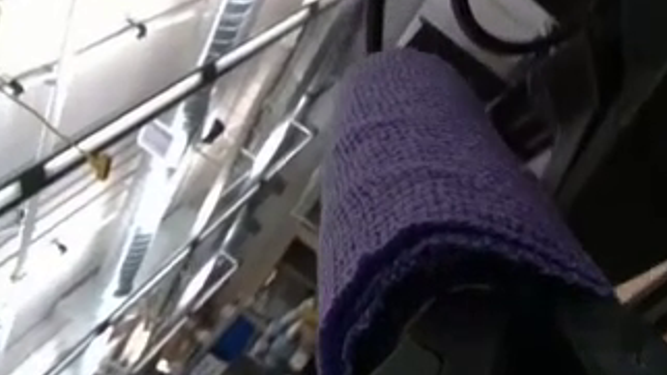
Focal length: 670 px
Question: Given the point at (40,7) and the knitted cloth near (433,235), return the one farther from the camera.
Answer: the point at (40,7)

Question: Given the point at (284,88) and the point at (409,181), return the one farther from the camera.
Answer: the point at (284,88)

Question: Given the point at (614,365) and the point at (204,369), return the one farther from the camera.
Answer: the point at (204,369)

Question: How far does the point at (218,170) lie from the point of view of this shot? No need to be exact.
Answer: 588 cm

